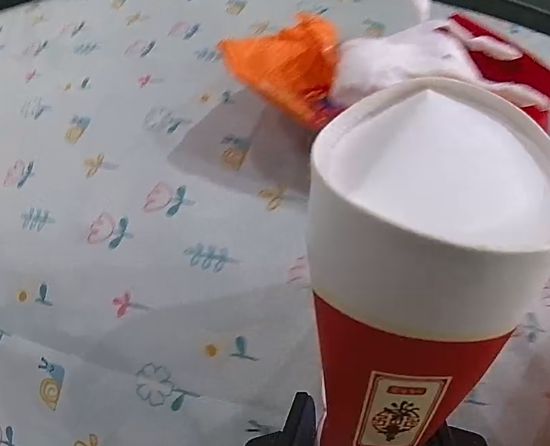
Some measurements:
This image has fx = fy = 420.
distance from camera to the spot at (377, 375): 6.3 centimeters
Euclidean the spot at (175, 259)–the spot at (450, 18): 18.8 centimeters
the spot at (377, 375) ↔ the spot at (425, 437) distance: 2.6 centimeters
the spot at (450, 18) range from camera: 19.6 centimeters
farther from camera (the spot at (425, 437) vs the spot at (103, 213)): the spot at (103, 213)
